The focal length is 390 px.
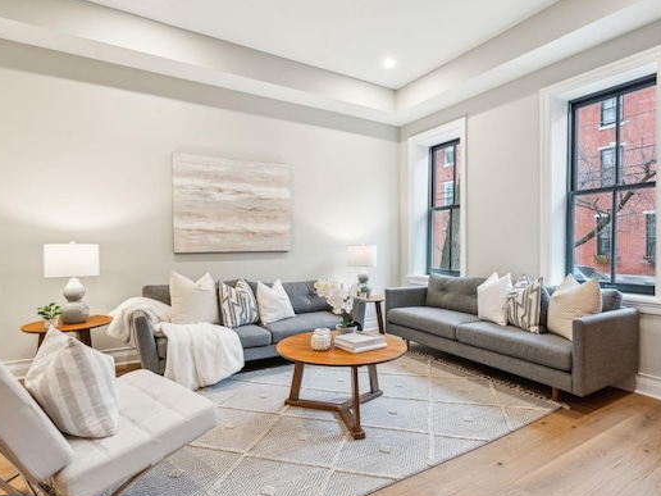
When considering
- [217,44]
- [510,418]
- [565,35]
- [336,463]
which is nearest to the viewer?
[336,463]

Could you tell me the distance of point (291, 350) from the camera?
8.65 ft

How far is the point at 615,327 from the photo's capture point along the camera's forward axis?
261 cm

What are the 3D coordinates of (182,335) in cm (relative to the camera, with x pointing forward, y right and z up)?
(314, -114, -68)

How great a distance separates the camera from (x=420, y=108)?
4.70 metres

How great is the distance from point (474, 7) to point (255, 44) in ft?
6.69

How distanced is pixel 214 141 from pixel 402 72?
7.26 feet

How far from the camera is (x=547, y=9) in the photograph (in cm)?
313

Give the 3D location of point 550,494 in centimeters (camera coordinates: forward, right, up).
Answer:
(172, 100, -112)

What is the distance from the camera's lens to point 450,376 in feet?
10.8

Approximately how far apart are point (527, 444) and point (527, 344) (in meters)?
0.80

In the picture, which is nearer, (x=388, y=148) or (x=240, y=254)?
(x=240, y=254)

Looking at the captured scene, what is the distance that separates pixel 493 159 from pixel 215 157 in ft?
9.61

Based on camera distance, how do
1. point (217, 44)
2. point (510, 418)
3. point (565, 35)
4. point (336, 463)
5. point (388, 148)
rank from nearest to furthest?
point (336, 463)
point (510, 418)
point (565, 35)
point (217, 44)
point (388, 148)

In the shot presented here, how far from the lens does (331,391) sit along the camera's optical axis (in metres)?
3.00

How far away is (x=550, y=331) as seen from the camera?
118 inches

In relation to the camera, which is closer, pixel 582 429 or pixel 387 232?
pixel 582 429

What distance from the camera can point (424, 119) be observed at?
197 inches

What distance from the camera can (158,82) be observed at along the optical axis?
3.95 metres

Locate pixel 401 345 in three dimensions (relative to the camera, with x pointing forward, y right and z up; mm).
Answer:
(2662, 493, -669)

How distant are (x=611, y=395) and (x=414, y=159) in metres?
3.46

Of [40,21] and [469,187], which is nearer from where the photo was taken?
[40,21]

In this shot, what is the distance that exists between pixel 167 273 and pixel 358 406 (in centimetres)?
250
